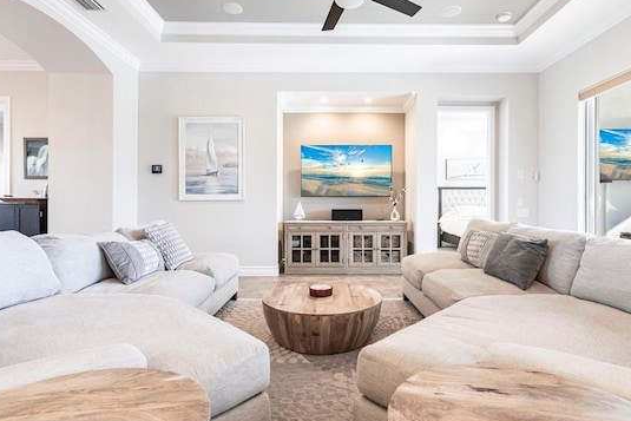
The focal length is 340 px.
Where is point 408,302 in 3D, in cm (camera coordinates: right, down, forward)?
(92, 90, 332)

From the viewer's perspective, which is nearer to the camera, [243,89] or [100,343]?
[100,343]

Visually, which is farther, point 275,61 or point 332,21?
point 275,61

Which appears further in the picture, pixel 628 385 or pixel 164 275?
pixel 164 275

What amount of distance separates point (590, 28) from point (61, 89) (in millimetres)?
5634

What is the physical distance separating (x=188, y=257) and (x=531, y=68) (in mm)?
4649

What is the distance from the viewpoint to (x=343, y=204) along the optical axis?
5.27 metres

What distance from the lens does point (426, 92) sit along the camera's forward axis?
4.32 metres

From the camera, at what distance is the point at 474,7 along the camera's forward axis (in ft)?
10.6

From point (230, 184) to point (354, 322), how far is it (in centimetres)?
287

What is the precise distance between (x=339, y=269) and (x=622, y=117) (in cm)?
363

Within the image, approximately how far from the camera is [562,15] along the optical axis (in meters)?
3.04

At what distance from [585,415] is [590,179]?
3822mm

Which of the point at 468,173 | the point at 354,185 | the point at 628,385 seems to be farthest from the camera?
the point at 468,173

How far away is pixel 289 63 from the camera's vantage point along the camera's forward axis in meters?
4.26

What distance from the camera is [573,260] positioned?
6.85ft

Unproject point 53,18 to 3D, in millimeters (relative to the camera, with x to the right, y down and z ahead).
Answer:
(-2260, -1668, 2979)

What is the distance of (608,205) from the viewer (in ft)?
11.8

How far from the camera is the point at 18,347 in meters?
1.40

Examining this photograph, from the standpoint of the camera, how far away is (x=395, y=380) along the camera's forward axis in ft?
4.15

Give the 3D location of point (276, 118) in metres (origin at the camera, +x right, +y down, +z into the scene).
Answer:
(-0.50, -1.20, 4.41)

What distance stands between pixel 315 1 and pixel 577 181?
334 centimetres

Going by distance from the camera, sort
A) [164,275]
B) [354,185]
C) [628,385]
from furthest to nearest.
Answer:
[354,185]
[164,275]
[628,385]
